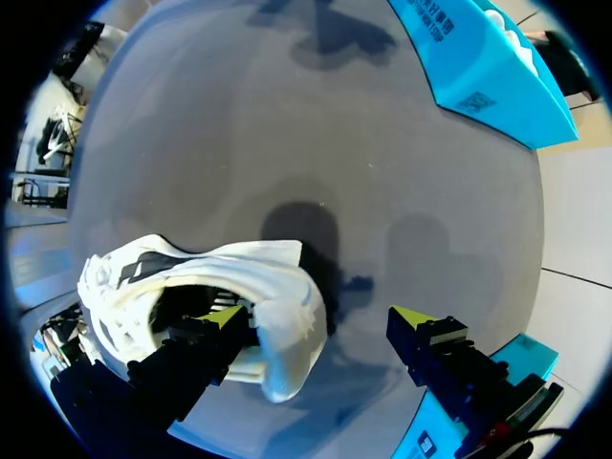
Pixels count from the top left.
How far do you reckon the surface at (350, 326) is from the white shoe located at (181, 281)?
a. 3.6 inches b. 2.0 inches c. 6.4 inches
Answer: c
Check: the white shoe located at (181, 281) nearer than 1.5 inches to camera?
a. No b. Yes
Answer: a
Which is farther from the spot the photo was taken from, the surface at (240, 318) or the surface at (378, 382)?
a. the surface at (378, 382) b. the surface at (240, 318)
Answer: a
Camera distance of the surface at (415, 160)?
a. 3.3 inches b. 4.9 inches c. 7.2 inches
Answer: c
